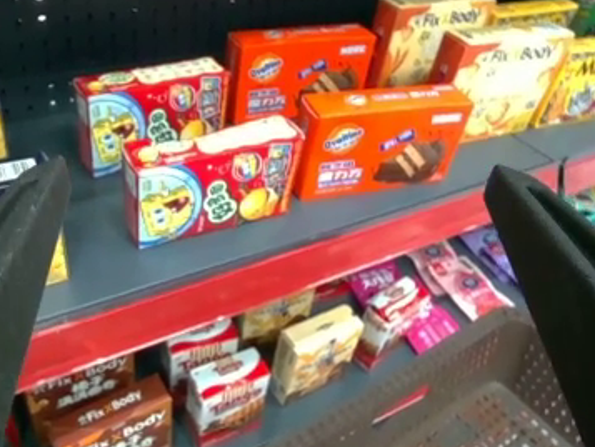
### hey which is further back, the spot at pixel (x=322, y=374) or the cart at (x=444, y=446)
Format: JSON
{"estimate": "spot at pixel (x=322, y=374)"}

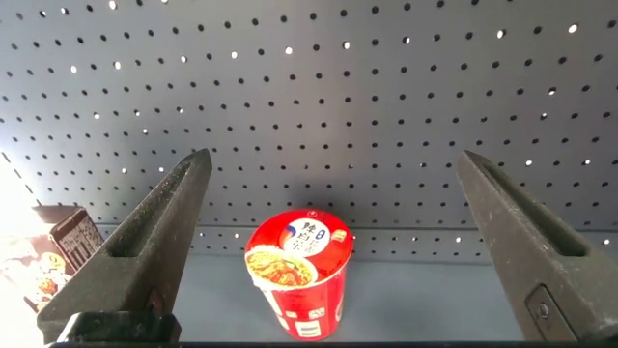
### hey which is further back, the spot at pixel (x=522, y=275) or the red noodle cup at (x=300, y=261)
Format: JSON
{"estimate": "red noodle cup at (x=300, y=261)"}

